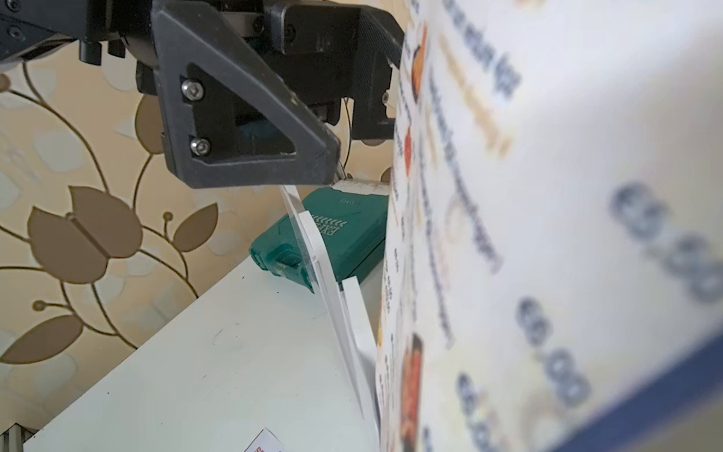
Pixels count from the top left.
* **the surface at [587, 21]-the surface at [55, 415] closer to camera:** the surface at [587, 21]
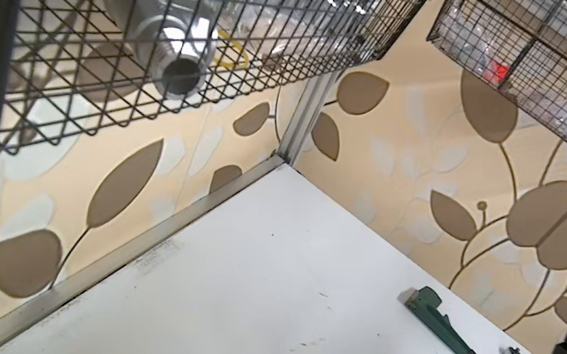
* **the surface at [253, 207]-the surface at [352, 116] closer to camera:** the surface at [253, 207]
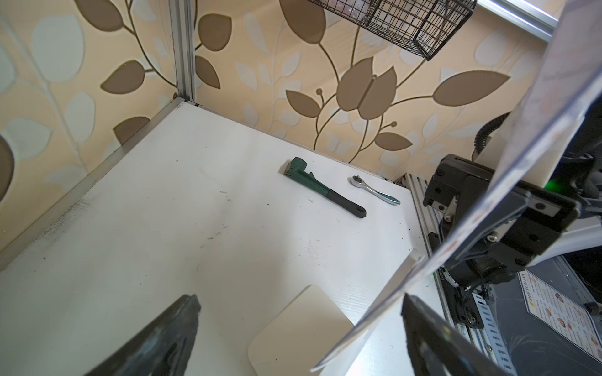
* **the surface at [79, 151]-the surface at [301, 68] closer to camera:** the surface at [79, 151]
